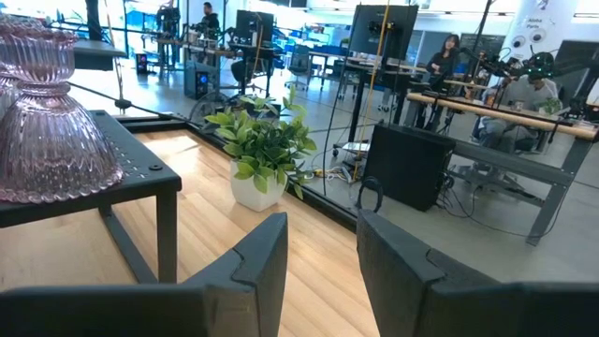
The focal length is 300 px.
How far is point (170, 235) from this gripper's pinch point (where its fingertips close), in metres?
0.181

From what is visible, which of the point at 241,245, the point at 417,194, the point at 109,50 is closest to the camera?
the point at 241,245

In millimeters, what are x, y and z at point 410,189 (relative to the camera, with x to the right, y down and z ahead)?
(879, 142, 2331)

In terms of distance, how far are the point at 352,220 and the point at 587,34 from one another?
14.895ft

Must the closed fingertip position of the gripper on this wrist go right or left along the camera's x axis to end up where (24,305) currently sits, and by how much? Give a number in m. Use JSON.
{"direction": "left", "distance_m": 0.041}

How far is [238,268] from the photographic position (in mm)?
63

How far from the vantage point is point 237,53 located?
4363 mm

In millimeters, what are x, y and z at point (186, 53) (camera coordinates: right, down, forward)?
(-1691, -1804, 4618)

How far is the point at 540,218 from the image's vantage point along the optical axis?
2.109 metres

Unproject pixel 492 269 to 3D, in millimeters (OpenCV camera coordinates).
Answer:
(1227, 613, 1870)

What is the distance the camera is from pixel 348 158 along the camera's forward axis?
2981 millimetres

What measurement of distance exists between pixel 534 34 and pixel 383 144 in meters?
2.778

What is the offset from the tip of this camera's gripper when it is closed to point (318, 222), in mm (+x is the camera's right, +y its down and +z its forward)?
(23, 61, 359)

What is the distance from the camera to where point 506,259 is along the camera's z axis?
1979 millimetres

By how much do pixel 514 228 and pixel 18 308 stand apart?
9.629 feet

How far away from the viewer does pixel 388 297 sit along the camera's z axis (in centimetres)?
7.8

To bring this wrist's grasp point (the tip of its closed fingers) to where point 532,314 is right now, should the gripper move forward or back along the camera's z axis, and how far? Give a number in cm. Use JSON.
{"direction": "back", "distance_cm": 7.1}

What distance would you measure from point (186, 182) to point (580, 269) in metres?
2.633

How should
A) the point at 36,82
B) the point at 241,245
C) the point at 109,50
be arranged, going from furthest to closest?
the point at 109,50 → the point at 36,82 → the point at 241,245

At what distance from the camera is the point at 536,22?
3461 mm

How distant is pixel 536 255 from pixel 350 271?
7.832ft

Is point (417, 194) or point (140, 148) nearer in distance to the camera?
point (140, 148)

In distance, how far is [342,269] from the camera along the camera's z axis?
0.376 metres

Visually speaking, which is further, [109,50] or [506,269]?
[506,269]

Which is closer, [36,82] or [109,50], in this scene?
[36,82]

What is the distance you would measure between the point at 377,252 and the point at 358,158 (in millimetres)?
2782

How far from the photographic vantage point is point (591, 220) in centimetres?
267.5
